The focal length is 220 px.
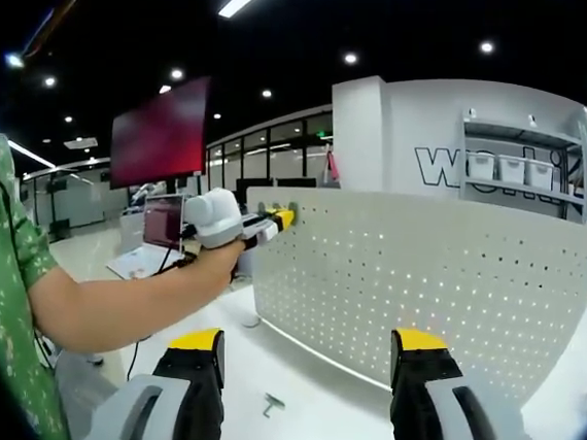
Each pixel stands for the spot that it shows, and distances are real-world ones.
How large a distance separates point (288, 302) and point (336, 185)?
2.430 meters

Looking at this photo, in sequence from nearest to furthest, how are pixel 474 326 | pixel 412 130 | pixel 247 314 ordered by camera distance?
1. pixel 474 326
2. pixel 247 314
3. pixel 412 130

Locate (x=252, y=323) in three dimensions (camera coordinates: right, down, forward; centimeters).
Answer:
(-11.9, 28.9, 55.9)

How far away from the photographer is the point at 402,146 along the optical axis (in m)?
2.390

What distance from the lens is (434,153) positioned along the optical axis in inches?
83.28

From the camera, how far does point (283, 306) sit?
1.613 feet

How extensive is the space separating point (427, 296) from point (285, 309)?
1.088 ft

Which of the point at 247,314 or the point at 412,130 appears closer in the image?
the point at 247,314

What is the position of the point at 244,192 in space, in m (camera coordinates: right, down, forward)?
(-0.688, -0.393, 2.995)

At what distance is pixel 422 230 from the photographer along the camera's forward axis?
0.252m

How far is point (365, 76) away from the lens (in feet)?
8.079

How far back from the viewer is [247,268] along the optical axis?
2584 mm

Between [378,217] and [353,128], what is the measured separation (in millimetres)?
2614

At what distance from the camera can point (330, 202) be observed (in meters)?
0.356

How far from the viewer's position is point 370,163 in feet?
8.104

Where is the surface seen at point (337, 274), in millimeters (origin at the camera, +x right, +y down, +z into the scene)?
(76, 95, 365)

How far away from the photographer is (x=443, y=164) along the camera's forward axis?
6.743 feet

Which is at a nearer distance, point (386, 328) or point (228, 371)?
point (386, 328)

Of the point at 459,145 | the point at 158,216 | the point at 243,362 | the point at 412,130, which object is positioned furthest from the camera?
the point at 412,130

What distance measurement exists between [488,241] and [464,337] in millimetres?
146

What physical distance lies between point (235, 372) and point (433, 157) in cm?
273.0

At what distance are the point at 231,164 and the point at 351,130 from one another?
3676 millimetres

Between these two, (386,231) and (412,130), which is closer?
(386,231)
